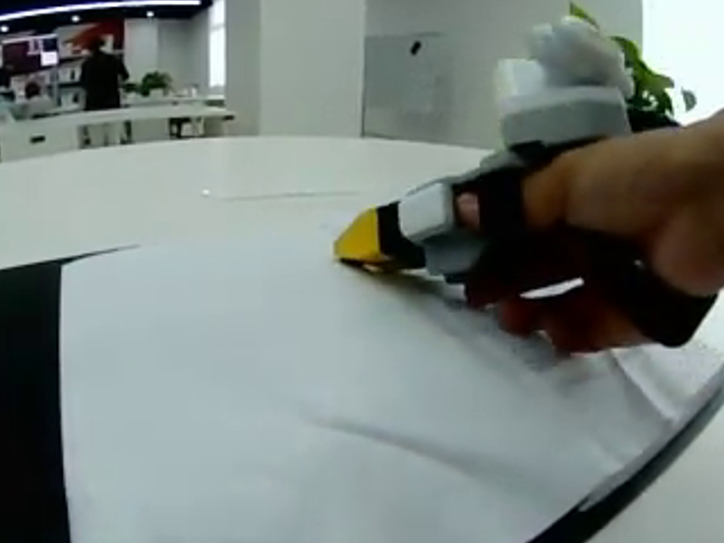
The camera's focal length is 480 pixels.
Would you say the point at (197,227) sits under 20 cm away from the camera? no
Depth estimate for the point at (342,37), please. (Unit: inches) 111.8 in
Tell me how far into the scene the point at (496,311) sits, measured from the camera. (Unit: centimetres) 26.4 cm
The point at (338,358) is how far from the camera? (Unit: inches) 8.2 in
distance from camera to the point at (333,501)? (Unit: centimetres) 13.4 cm
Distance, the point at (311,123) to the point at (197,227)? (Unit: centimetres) 270.6 cm
